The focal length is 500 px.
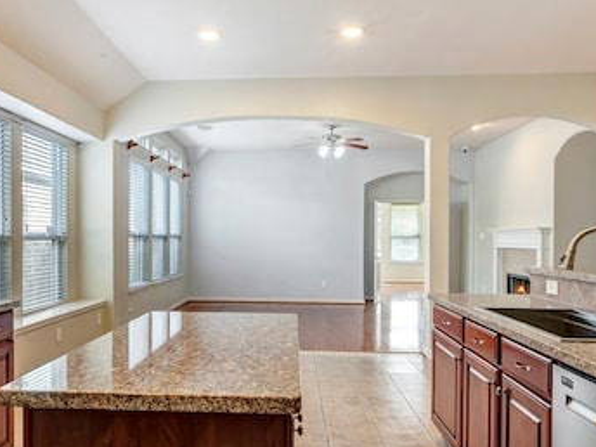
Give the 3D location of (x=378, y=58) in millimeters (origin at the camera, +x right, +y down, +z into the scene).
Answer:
(709, -1500, 4742)

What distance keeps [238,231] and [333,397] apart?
19.4 ft

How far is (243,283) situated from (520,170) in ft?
16.6

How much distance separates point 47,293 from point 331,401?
2757 mm

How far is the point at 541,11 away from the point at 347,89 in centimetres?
186

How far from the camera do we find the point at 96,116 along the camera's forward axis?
4.95 metres

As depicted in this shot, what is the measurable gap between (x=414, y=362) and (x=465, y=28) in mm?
3095

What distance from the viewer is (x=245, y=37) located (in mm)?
4156

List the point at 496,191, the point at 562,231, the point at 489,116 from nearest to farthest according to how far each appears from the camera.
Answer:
the point at 489,116 < the point at 562,231 < the point at 496,191

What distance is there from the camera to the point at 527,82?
5.31m

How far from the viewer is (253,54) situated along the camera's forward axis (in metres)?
4.55

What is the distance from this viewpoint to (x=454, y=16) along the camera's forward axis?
393 centimetres

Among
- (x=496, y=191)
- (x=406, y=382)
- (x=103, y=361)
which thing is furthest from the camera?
(x=496, y=191)

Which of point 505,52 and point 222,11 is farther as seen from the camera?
point 505,52

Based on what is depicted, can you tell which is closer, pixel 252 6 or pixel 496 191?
pixel 252 6

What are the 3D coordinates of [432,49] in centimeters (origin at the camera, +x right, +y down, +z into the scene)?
(114, -151, 457)

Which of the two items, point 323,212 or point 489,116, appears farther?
point 323,212

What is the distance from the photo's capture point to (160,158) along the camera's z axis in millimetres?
7330

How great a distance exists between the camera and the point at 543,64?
5.07 metres

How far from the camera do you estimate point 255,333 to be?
1.94 meters

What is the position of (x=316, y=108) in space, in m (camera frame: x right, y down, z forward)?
(0.16, -1.17, 5.25)

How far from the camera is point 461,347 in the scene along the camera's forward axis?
8.92 ft

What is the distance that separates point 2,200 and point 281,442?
11.2ft
